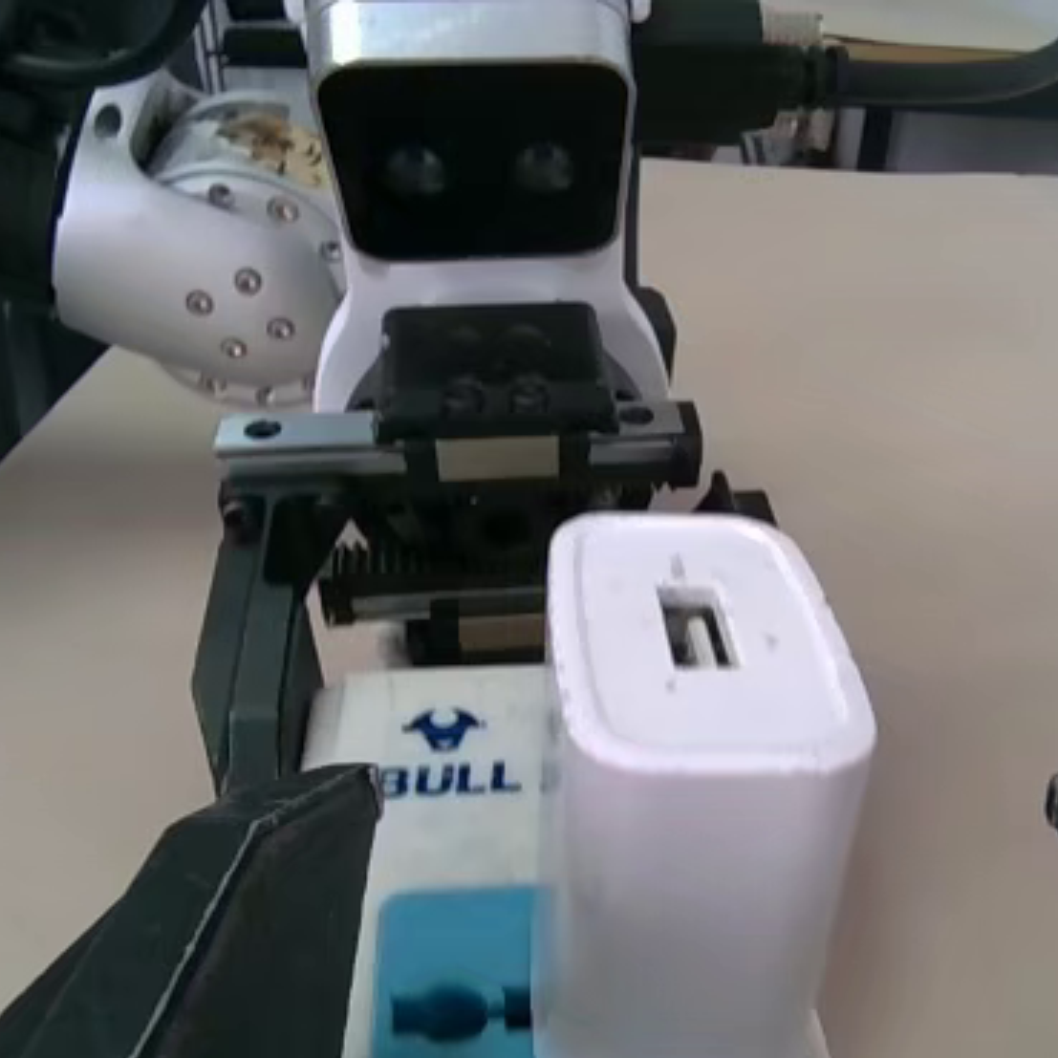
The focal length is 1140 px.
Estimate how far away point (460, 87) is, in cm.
13.8
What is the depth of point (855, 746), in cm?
7.7
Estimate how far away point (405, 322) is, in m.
0.168
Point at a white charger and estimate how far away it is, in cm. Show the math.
Position in the image: (715, 732)
Endpoints: (547, 837), (848, 848)
Size in the image = √((848 - 547)² + (848 - 837)²) = 301 px
Actual size ≈ 2.1 cm
Distance = focal length · actual size / size in the image = 1140 · 2.1 / 301 = 8.0 cm
